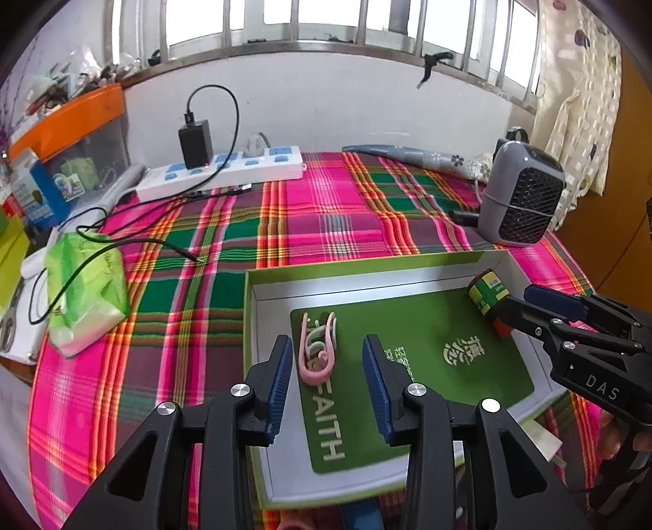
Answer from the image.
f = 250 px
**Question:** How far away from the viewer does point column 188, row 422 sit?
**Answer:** 6.3 centimetres

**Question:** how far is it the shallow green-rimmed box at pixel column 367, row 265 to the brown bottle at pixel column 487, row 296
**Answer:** 10.3 centimetres

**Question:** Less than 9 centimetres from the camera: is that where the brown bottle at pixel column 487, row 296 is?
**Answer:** no

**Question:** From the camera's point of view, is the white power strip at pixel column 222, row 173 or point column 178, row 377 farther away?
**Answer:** the white power strip at pixel column 222, row 173

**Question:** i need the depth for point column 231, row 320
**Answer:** 17.7 centimetres

